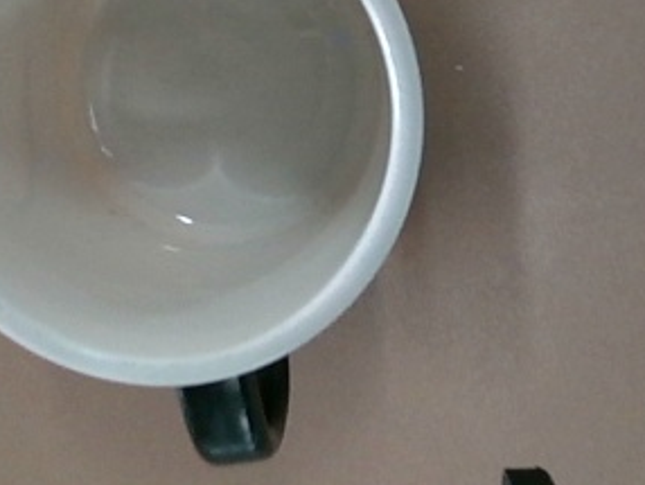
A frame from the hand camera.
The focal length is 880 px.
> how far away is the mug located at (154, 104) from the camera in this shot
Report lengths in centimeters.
23.2 centimetres.
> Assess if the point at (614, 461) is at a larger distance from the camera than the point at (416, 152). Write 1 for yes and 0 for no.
1
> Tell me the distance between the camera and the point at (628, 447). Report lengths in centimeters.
25.0 centimetres.
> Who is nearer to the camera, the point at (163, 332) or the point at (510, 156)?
The point at (163, 332).
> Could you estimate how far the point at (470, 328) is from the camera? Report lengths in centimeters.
24.3 centimetres.
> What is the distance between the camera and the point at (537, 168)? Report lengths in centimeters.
23.2 centimetres.
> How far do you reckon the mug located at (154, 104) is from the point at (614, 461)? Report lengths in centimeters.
16.1 centimetres.
